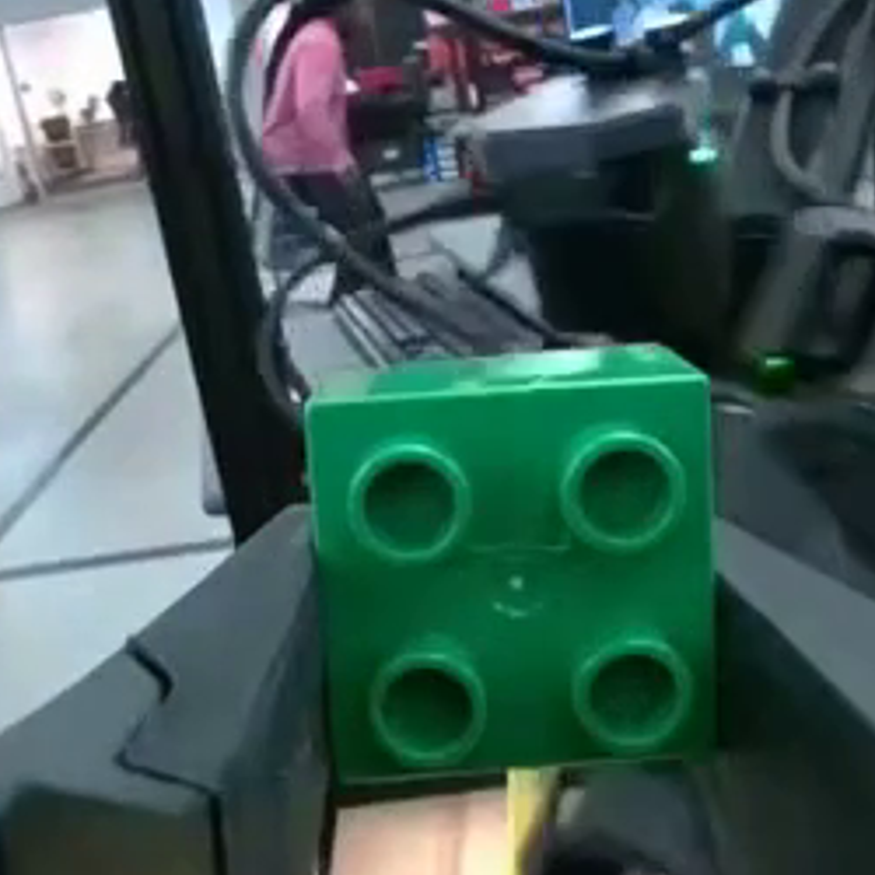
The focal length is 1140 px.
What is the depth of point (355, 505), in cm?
9.1
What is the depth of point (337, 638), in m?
0.092
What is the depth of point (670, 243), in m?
0.297
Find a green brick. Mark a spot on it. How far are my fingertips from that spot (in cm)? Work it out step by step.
Where the fingertips would meet: at (513, 558), depth ≈ 10.9 cm
Green brick: at (509, 467), depth ≈ 9.2 cm
Ahead = object depth − fingertip depth = 9.2 − 10.9 = -1.7 cm
Right of the fingertips ≈ -0.2 cm
Down from the fingertips ≈ -1.0 cm
Distance = √(ahead² + right² + down²) = √((-1.7)² + (-0.2)² + (-1.0)²) = 2.0 cm
